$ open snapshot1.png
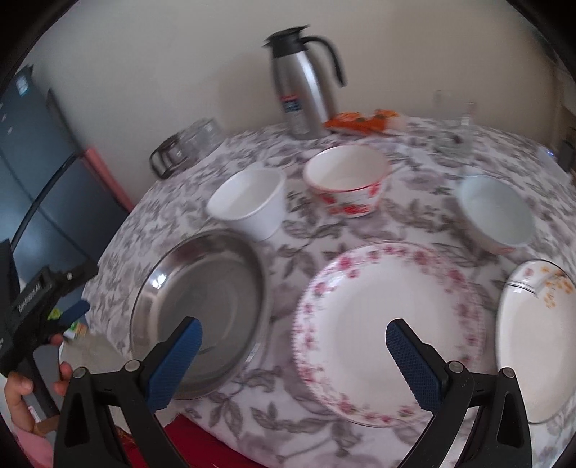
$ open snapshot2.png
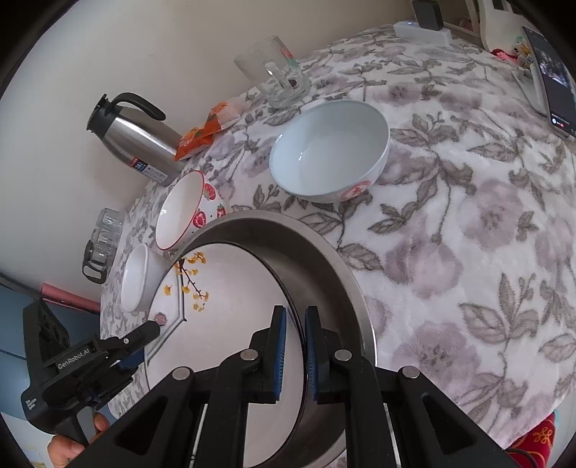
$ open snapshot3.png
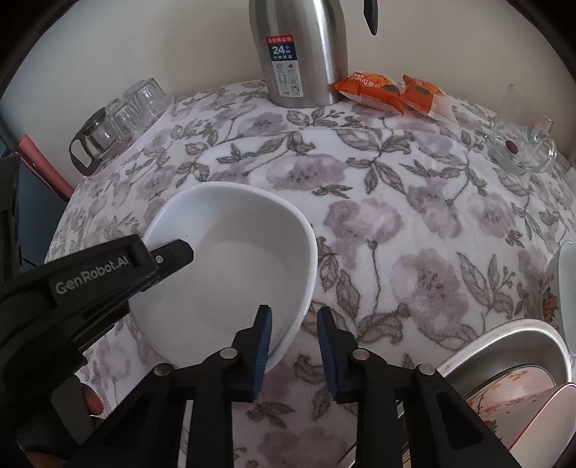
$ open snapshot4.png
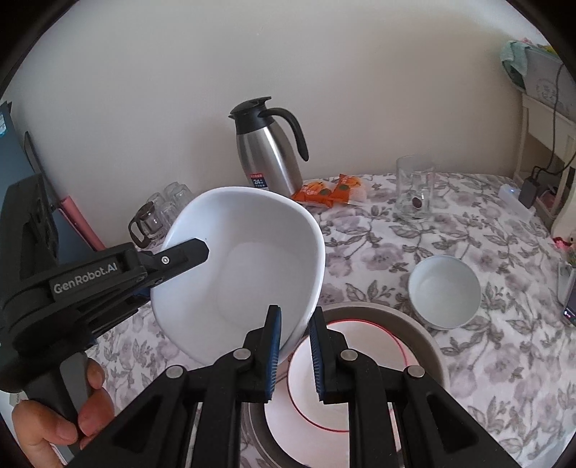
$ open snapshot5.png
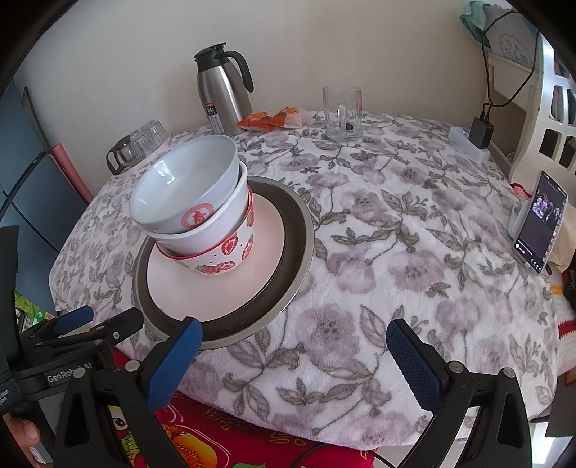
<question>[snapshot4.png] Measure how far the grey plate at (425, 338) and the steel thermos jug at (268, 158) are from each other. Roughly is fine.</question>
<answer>Best guess: 44 cm.</answer>
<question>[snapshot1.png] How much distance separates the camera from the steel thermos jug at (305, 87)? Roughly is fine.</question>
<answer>About 37 cm.</answer>
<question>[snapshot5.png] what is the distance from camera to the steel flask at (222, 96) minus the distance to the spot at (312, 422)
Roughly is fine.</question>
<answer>by 27 cm</answer>
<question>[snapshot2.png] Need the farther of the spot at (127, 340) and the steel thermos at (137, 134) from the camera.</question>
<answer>The steel thermos at (137, 134) is farther.</answer>
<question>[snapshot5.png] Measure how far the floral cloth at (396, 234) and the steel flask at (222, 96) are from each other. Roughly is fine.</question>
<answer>Around 51 cm, point to point.</answer>
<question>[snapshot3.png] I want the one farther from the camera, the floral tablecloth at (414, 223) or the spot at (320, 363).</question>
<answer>The floral tablecloth at (414, 223) is deeper.</answer>
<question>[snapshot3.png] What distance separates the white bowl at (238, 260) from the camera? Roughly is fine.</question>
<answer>About 16 cm from the camera.</answer>
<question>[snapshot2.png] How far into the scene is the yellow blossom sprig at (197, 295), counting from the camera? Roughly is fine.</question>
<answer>Somewhere near 18 cm.</answer>
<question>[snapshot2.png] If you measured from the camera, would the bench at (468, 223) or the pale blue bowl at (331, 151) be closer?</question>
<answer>The bench is the nearer one.</answer>
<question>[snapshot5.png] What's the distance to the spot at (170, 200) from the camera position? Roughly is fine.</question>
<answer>The spot at (170, 200) sits about 19 cm away.</answer>
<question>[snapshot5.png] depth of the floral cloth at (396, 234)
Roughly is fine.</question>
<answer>27 cm from the camera.</answer>
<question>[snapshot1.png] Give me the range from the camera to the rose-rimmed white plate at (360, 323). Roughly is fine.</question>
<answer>About 20 cm from the camera.</answer>
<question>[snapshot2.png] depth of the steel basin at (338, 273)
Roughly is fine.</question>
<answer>That's 13 cm.</answer>
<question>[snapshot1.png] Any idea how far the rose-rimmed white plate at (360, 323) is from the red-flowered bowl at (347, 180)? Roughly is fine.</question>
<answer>Looks like 23 cm.</answer>
